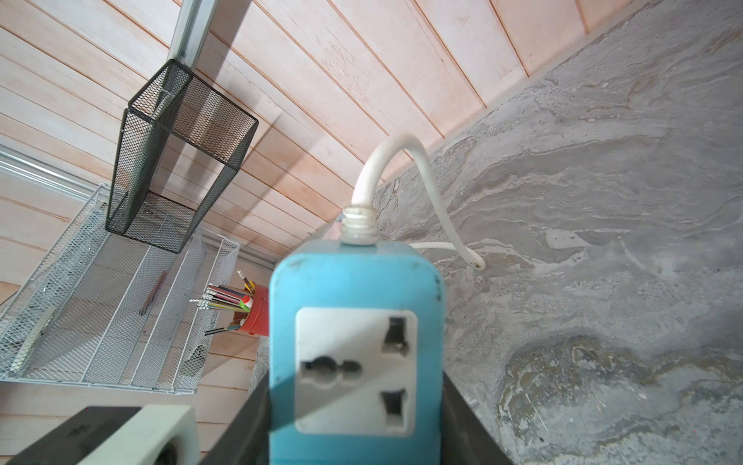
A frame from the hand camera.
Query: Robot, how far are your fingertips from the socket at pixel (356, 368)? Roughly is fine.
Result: about 3 centimeters
